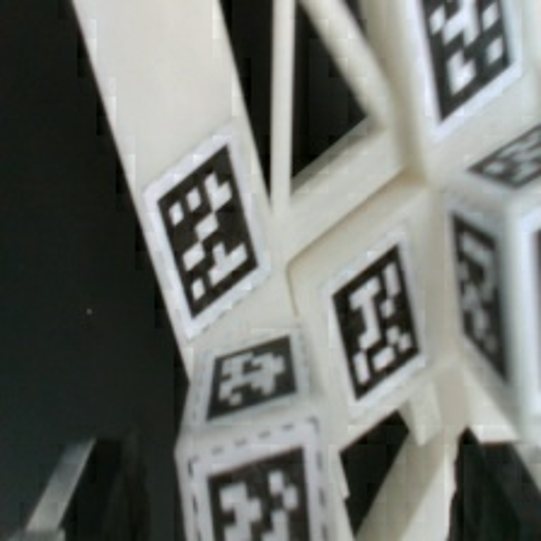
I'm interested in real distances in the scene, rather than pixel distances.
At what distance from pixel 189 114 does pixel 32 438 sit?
17.6 centimetres

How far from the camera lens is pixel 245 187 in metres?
0.097

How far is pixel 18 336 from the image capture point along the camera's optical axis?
0.657ft

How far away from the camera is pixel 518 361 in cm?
8.7

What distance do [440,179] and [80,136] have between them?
166mm

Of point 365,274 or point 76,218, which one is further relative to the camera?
point 76,218

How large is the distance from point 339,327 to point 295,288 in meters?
0.014

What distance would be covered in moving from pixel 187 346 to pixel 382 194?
0.201ft

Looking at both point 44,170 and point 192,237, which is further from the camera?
point 44,170

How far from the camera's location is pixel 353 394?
0.113m

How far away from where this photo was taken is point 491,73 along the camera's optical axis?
10.7cm

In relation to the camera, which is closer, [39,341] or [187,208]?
[187,208]

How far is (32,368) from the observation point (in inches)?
7.99

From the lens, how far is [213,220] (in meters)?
0.098

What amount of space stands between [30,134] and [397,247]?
7.00 inches

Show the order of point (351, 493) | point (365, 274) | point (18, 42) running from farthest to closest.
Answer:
point (351, 493), point (18, 42), point (365, 274)

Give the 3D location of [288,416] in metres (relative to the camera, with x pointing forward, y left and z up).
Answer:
(0.077, -0.003, -0.017)

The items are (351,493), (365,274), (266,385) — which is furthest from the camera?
(351,493)

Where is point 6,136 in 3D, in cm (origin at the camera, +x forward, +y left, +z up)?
(18.8, 13.2, 3.6)

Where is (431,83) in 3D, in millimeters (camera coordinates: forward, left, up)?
(106, -43, 29)

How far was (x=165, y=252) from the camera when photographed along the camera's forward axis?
3.84 inches

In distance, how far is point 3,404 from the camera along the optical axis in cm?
20.4

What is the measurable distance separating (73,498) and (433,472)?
0.580 ft
